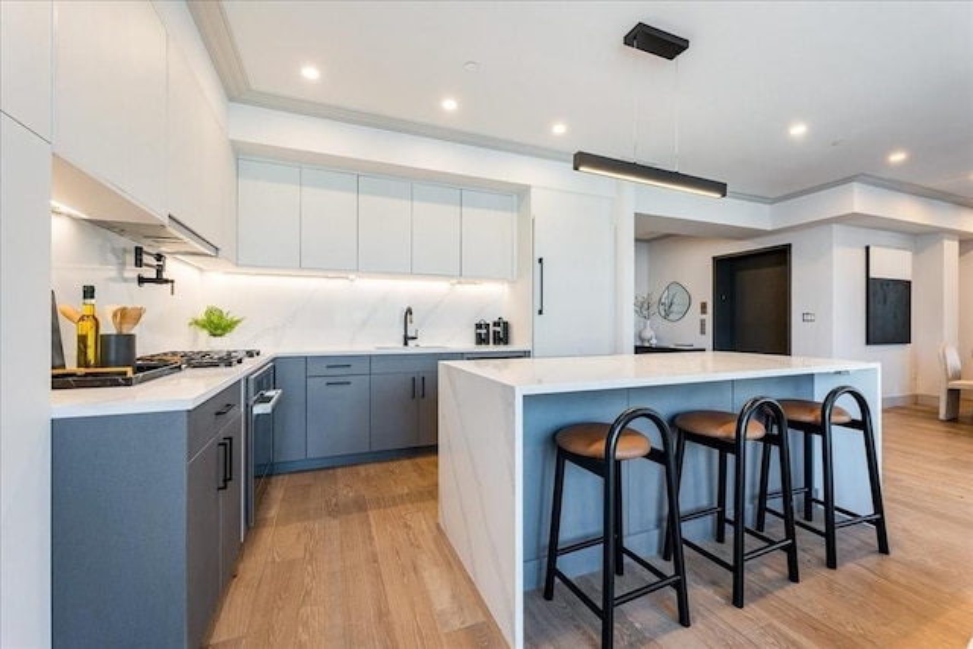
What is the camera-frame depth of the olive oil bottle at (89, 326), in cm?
161.7
